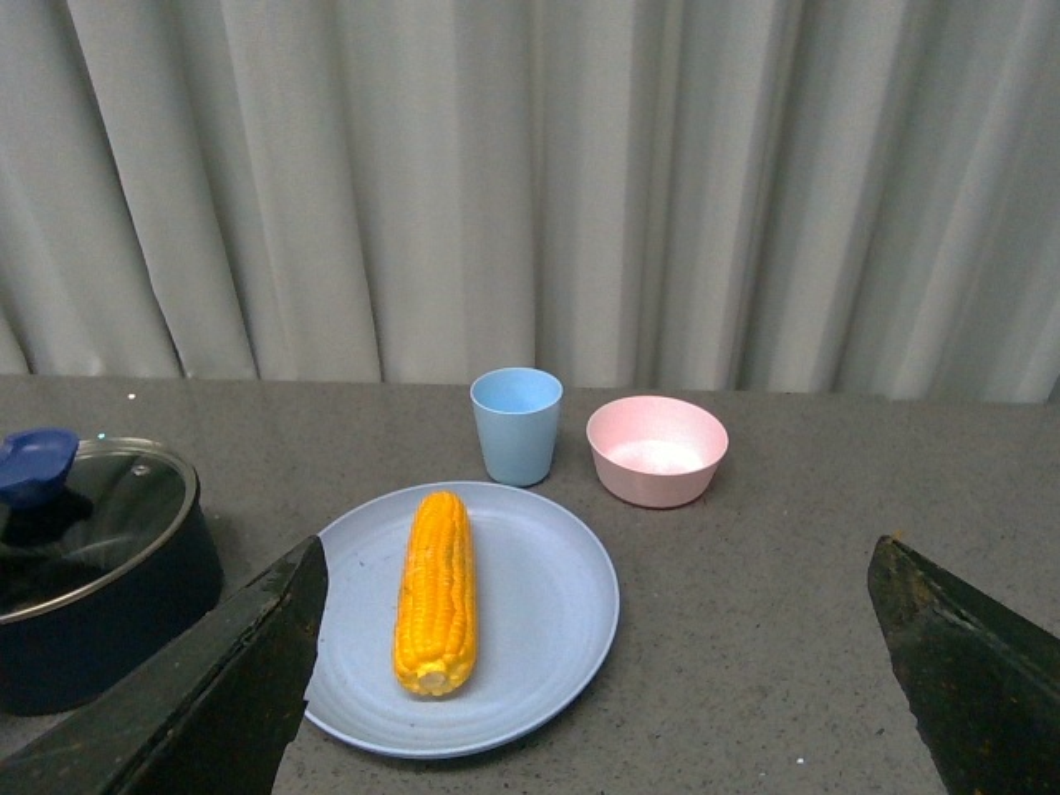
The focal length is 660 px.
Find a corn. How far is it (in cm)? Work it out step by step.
Location: (434, 587)
Endpoints: (399, 594), (476, 594)
Size in pixels = 476 - 399 = 77 px
Actual size ≈ 4.7 cm
Depth = focal length · actual size / size in pixels = 660 · 4.7 / 77 = 40.3 cm
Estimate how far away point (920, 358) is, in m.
0.687
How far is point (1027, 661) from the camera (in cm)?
7.2
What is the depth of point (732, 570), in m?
0.486
